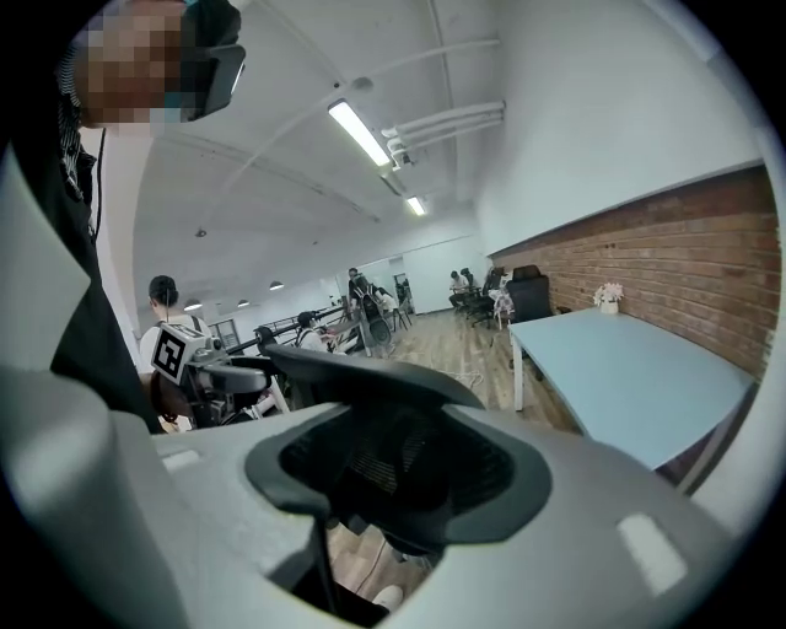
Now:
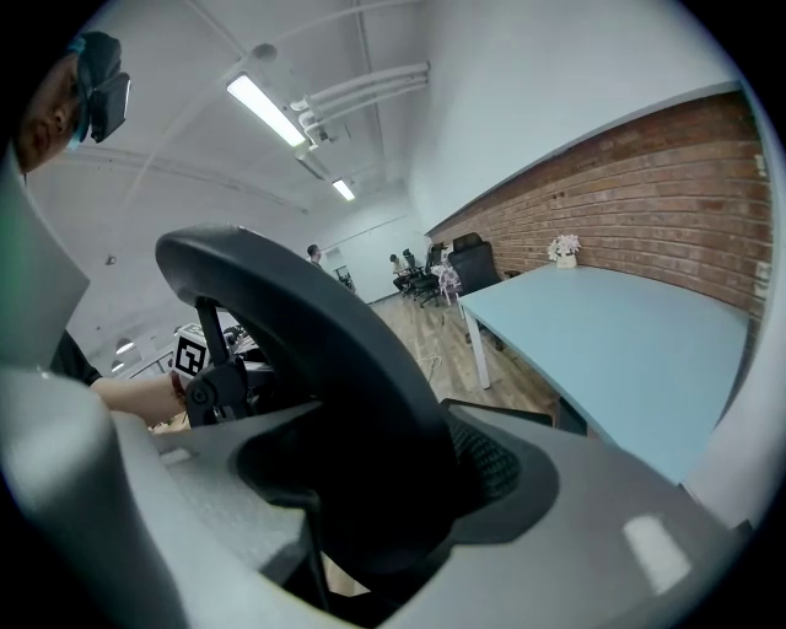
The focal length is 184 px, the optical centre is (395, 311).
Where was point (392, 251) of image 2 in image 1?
[453, 267]
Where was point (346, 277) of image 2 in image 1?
[404, 284]
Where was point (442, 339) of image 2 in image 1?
[487, 360]
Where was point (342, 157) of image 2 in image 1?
[418, 177]
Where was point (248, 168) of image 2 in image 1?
[334, 177]
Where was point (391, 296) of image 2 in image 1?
[444, 311]
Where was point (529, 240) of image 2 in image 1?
[582, 281]
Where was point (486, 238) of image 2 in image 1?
[545, 272]
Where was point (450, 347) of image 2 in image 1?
[493, 368]
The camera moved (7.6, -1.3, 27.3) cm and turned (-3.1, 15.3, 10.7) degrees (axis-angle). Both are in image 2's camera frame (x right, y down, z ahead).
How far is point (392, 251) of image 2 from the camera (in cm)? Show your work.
Same point in image 1: (453, 267)
Lens distortion: small
Without the rotation = (453, 267) rotated by (3.1, -15.3, -10.7) degrees = (393, 253)
Disparity in y = 253 − 251 = 2 px, too small to triangulate
Depth by eye ≈ 529.6 cm
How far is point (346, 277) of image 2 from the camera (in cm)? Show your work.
Same point in image 1: (404, 284)
Lens distortion: small
Without the rotation = (404, 284) rotated by (3.1, -15.3, -10.7) degrees = (348, 276)
Disparity in x = 348 − 346 = 2 px, too small to triangulate
Depth by eye ≈ 552.6 cm
